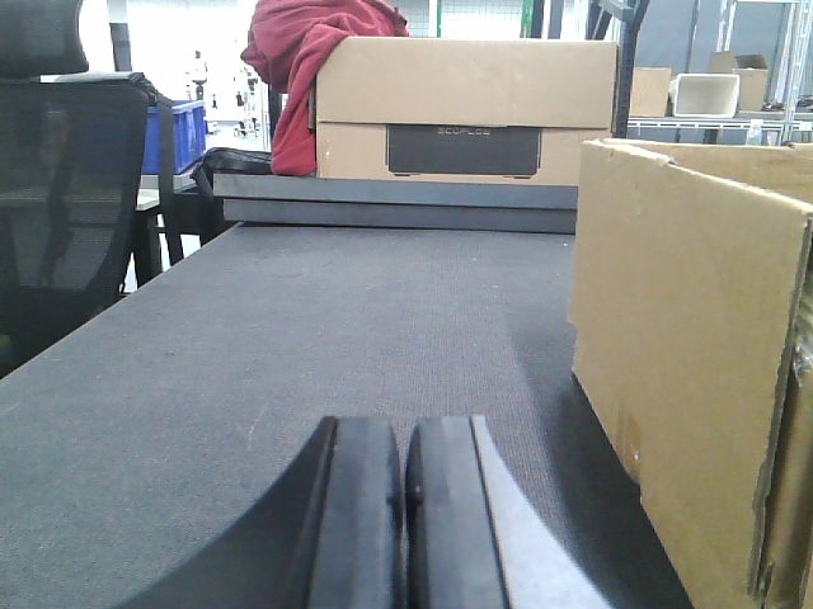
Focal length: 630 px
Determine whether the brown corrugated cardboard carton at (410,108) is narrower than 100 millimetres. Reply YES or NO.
NO

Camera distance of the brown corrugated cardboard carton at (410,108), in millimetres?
962 millimetres

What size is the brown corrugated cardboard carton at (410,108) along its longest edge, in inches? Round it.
18 inches

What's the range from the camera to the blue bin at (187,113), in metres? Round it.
1.53 metres

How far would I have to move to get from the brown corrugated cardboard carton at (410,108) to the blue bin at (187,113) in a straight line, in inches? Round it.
31 inches

